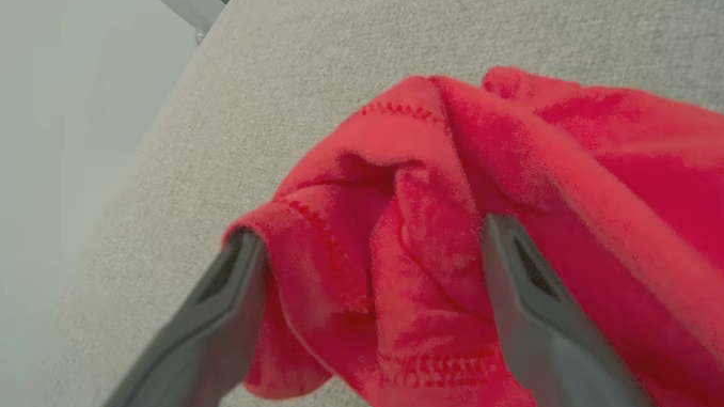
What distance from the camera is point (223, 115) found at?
387mm

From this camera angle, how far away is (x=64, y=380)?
1.188 ft

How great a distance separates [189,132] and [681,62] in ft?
1.15

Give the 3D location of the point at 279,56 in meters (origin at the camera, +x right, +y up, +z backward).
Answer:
(-0.058, 0.104, -0.373)

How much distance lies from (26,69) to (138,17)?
197 mm

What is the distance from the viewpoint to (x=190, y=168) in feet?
1.25

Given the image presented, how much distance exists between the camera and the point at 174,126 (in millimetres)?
458

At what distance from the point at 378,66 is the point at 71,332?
0.31 m

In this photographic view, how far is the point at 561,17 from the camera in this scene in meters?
0.20

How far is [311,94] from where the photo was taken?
307 millimetres

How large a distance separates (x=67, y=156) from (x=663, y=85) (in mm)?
879

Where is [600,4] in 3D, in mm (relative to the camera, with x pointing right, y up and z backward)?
(90, 74, -195)

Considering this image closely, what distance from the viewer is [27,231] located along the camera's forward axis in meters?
0.80

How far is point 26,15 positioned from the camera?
772 millimetres

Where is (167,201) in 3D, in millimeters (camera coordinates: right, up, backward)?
(-140, 1, -380)

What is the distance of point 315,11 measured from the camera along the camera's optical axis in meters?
0.37
